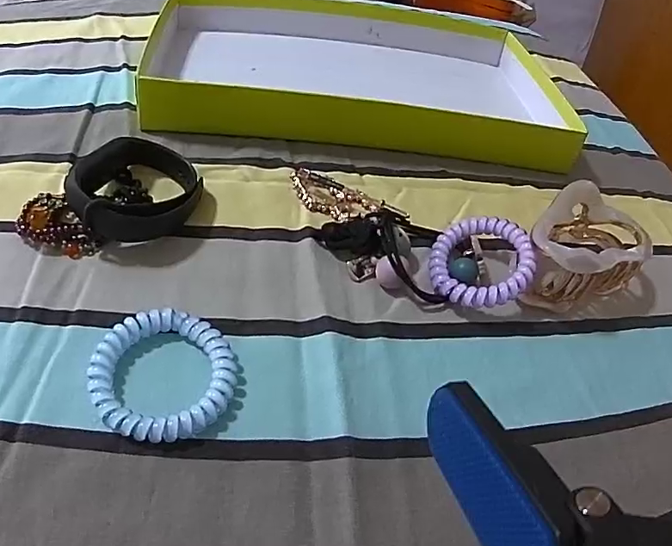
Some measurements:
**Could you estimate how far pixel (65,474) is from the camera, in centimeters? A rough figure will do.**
Pixel (65,474) appears at a camera distance of 15 cm.

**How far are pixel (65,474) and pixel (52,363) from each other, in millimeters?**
Going straight from pixel (65,474) to pixel (52,363) covers 46 mm.

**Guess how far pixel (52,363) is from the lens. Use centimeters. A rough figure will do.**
Seen from the camera, pixel (52,363) lies at a depth of 17 cm.

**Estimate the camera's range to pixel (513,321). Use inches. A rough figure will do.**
The camera sees pixel (513,321) at a depth of 9 in.

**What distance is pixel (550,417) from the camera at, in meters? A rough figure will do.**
The camera is separated from pixel (550,417) by 0.20 m.

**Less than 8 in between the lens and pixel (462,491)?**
yes

